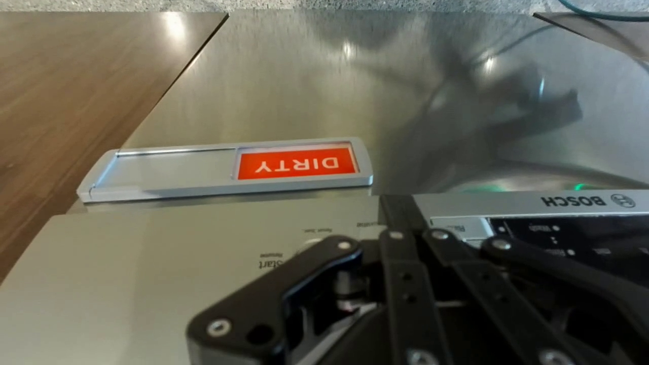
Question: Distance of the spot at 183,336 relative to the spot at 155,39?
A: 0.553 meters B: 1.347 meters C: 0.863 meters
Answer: A

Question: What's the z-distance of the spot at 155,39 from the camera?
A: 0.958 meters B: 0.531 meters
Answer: B

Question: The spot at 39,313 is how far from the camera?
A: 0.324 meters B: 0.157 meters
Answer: B

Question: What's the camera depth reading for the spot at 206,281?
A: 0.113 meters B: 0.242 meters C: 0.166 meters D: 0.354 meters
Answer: C

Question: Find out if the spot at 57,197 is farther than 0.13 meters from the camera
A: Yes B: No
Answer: A

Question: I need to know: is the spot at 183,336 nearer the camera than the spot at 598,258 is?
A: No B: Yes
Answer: B

